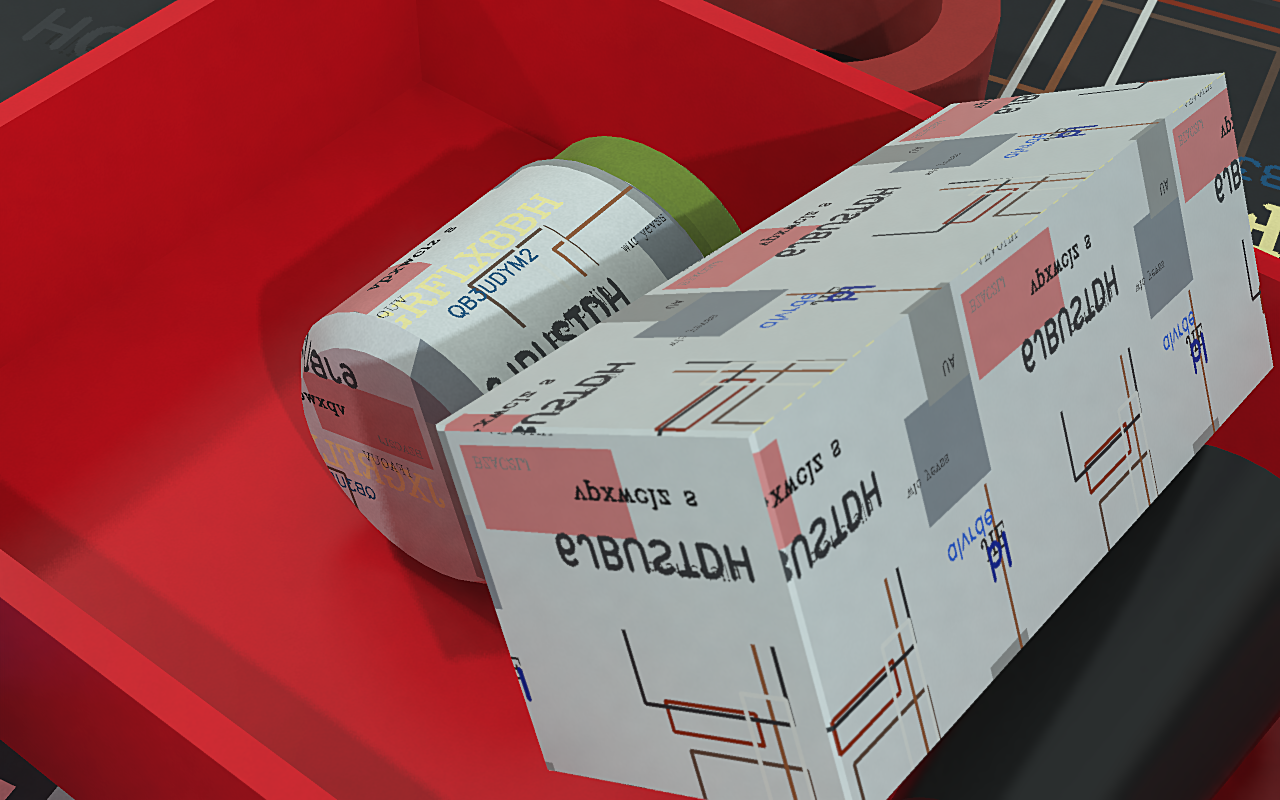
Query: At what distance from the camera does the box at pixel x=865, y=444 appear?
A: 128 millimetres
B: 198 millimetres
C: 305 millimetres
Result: C
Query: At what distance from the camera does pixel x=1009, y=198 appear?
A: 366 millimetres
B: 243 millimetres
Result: A
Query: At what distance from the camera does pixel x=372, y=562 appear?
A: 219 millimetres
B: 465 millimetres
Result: B
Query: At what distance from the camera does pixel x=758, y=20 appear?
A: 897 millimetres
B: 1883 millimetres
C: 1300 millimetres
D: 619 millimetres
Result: D
